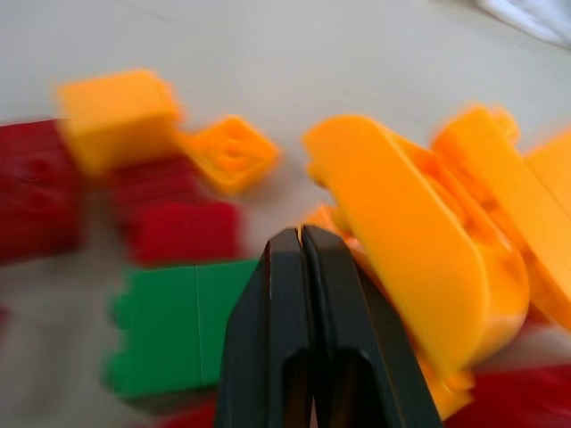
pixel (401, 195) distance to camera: 7.1 centimetres
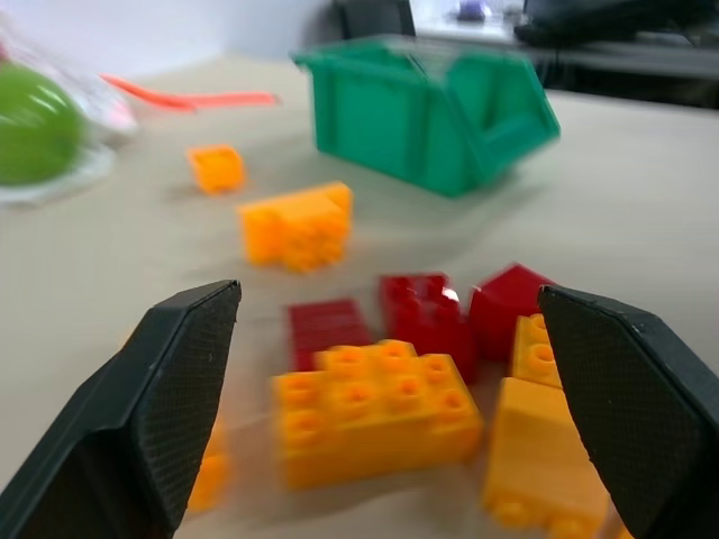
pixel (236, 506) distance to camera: 12.7 centimetres
